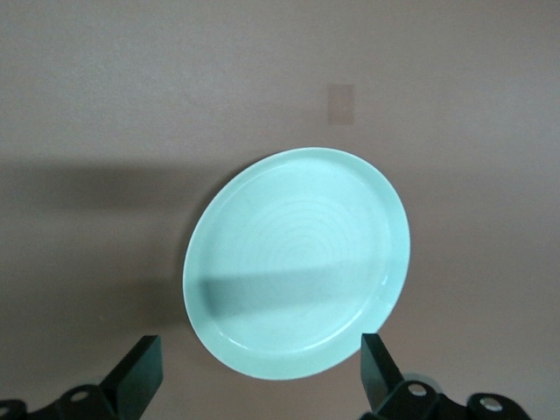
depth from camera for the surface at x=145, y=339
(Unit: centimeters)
14.4 cm
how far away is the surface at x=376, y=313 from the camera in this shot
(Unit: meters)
0.296 m
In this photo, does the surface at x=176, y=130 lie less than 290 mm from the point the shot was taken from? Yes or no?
yes
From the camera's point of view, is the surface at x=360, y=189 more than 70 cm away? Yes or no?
no
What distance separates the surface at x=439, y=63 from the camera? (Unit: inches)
11.0 in
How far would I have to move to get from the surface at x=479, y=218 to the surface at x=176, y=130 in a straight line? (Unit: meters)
0.292 m
